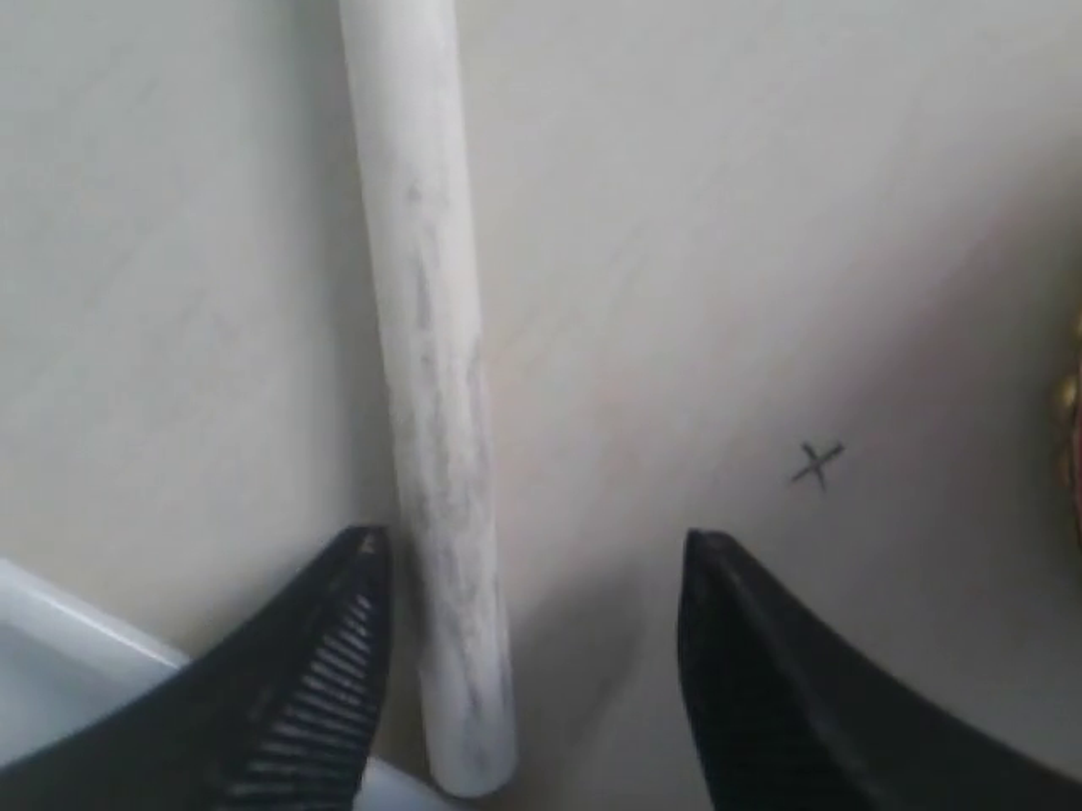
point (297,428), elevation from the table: 0 mm
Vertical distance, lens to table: 118 mm
